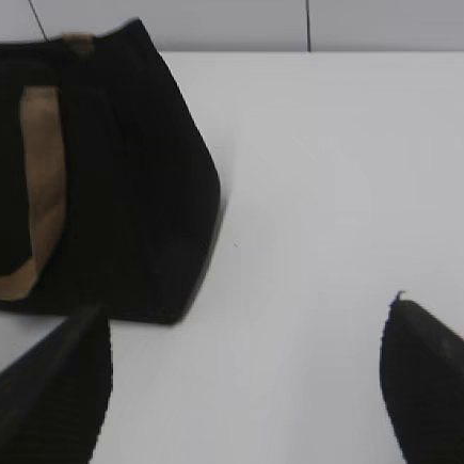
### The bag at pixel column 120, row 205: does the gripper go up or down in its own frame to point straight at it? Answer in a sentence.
Shift down.

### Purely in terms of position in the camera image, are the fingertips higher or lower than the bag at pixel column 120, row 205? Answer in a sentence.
The fingertips are lower in the camera image.

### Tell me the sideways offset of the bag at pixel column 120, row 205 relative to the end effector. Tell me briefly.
Around 7.7 cm to the left.

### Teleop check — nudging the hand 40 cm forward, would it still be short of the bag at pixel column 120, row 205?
no

